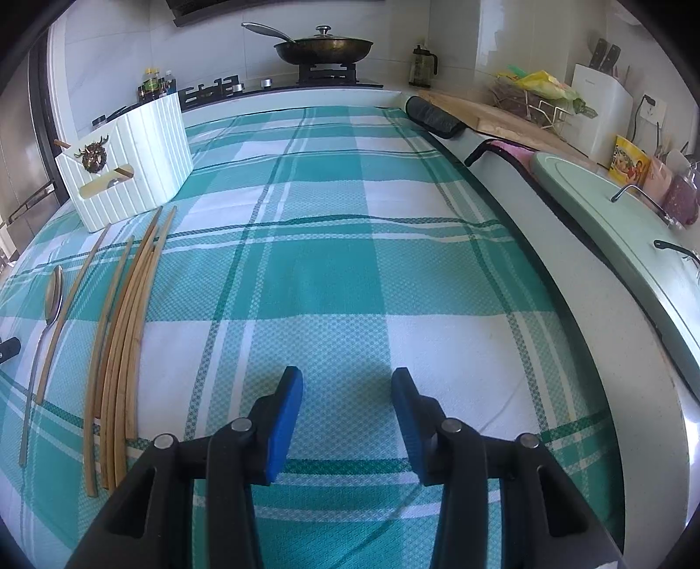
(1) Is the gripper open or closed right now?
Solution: It is open.
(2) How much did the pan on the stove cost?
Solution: I can't tell the pan's price from a photo.
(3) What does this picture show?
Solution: A two-fingered gripper is over a green and white checked tablecloth in a kitchen, with chopsticks, a spoon and a white holder on the left and a stove at the back.
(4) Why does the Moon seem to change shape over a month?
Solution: As the Moon orbits Earth, we see different amounts of its sunlit side.
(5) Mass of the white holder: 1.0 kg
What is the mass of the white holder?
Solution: The white holder's mass is given as 1.0 kg.
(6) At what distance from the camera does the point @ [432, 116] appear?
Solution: ~31.9 cm
